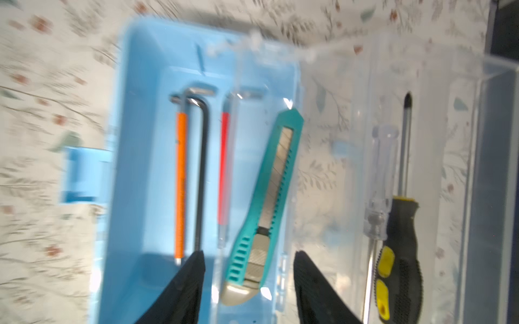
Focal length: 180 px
Q: For a loop over y counting down from height-1 in top-left-origin pixel coordinates, which is reached first, the tool kit @ x=135, y=111 or the blue latch @ x=81, y=174?
a: the tool kit
b: the blue latch
A: b
Q: If you pan a magnifier upward starting at the photo's bottom edge, which of the blue latch @ x=81, y=174 or the tool kit @ x=135, y=111 does it pass over first?
a: the blue latch
b: the tool kit
A: a
Q: Which way, left or right, should a helper shove the blue latch @ x=81, y=174, as seen by the camera, so the gap between it and the gripper grows?
a: left
b: right
A: a
Q: Which half of a non-mirrored copy of this photo contains the blue latch @ x=81, y=174, right or left?
a: right
b: left
A: b
